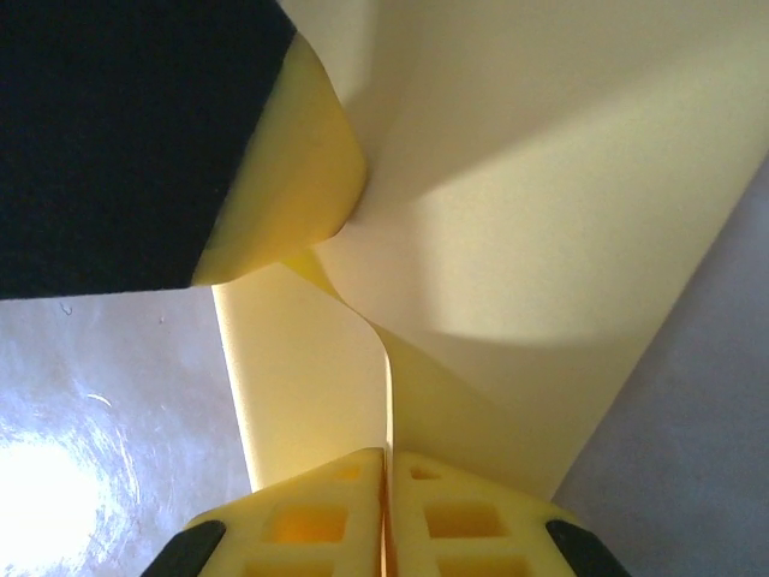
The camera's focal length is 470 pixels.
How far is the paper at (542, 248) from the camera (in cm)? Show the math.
True size ≈ 7.0 cm
Opposite edges: (316, 248), (707, 248)
Apparent size = 707 - 316 = 391 px
Depth = focal length * true size / apparent size = 470 * 7.0 / 391 = 8.4 cm
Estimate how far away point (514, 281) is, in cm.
8.2
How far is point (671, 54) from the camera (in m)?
0.069
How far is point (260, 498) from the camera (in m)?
0.070
